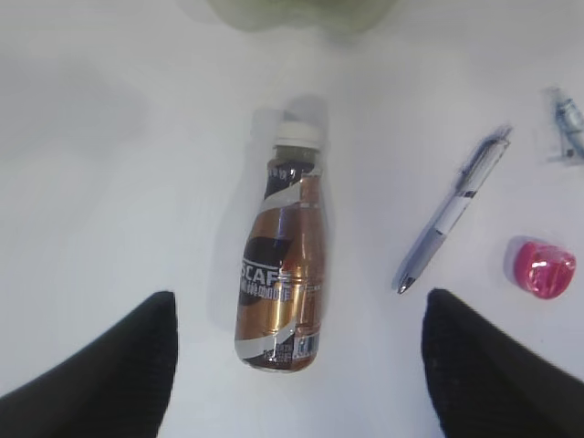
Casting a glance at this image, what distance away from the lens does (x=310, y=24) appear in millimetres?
324

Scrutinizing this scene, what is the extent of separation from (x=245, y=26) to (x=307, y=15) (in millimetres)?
45

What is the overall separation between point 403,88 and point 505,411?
28.4 centimetres

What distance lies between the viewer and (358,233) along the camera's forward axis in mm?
339

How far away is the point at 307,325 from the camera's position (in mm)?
288

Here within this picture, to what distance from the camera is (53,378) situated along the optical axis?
7.8cm

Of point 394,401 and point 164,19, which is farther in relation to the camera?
point 394,401

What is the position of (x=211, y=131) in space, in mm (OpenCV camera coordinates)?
(-59, -53, 326)

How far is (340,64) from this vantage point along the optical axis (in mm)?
327

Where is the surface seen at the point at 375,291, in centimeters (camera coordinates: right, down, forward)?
(6.4, 6.7, 34.5)

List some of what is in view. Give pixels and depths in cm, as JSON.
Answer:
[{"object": "coffee bottle", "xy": [284, 275], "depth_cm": 28.2}]

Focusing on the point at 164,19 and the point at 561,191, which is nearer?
the point at 164,19

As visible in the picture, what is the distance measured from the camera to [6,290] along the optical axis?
33.1cm

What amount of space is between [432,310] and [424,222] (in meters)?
0.238

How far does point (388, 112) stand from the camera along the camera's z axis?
13.08 inches

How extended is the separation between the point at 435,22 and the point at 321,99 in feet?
0.326

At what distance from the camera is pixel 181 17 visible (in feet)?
1.044

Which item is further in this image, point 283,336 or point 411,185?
point 411,185
